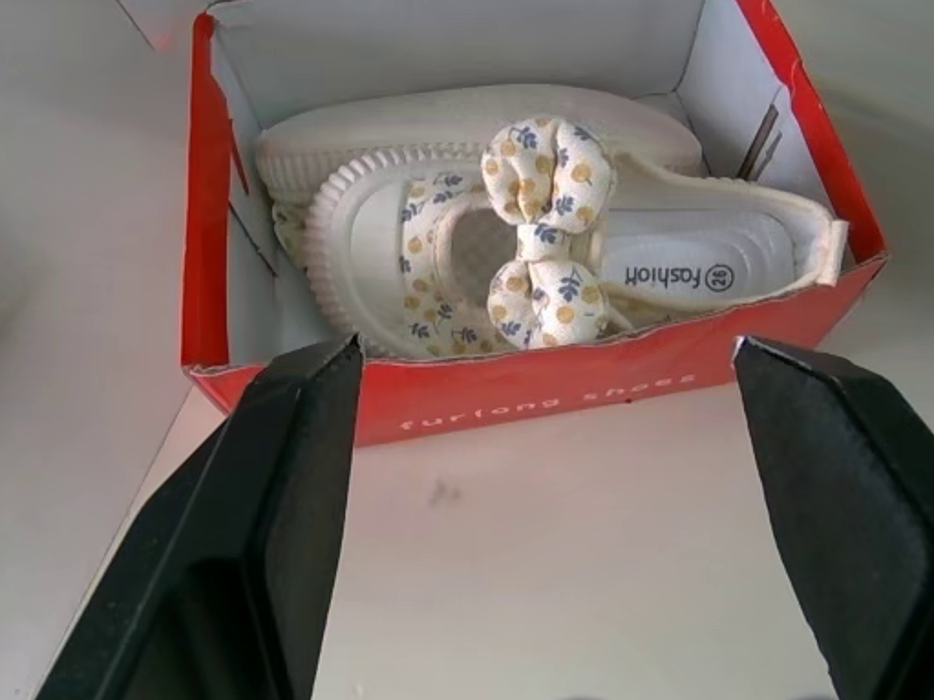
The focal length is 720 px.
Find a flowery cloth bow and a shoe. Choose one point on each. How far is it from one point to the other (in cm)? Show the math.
Flowery cloth bow: at (551, 178), depth ≈ 19.1 cm
Shoe: at (558, 240), depth ≈ 19.4 cm
Gap across the image ≈ 1.6 cm
Depth gap = 19.4 − 19.1 = 0.3 cm
Straight-line distance = √(gap across the image² + depth gap²) = √(1.6² + 0.3²) = 1.6 cm
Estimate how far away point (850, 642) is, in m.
0.073
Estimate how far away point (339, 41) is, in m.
0.259
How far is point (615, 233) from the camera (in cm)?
21.3
